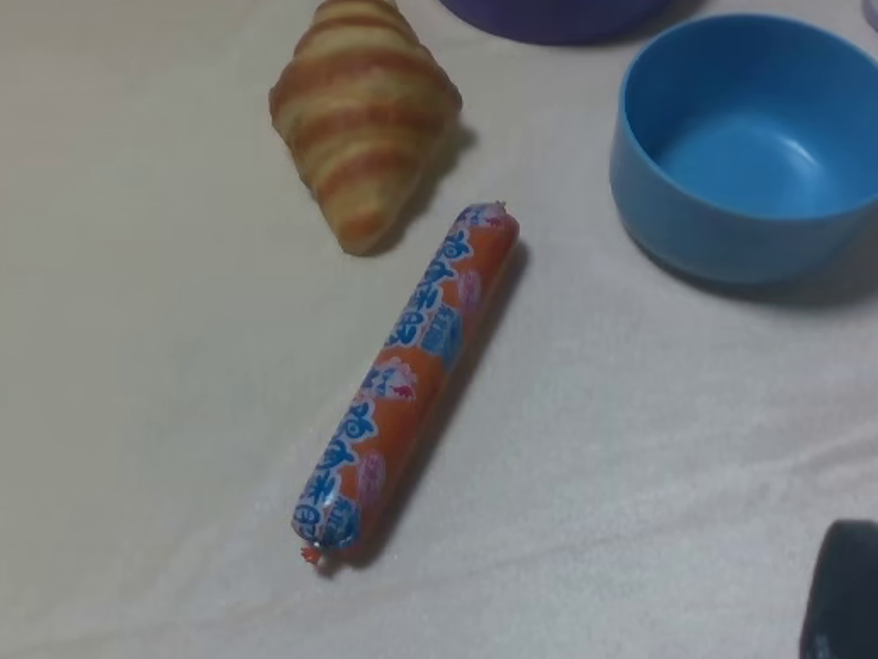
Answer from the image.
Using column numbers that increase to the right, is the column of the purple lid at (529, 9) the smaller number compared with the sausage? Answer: no
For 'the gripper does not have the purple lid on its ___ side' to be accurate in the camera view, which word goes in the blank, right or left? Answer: left
